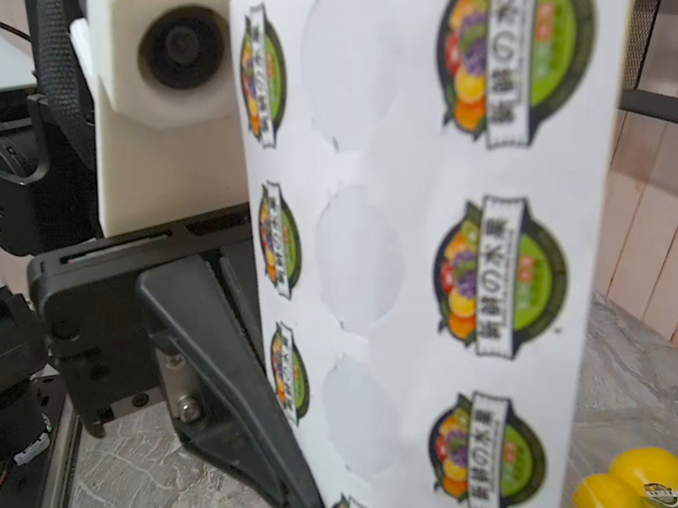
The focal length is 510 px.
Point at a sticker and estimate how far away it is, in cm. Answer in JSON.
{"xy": [517, 32], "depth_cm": 6.0}
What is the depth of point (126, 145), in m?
0.133
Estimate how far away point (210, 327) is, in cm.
13.9
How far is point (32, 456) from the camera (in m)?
0.469
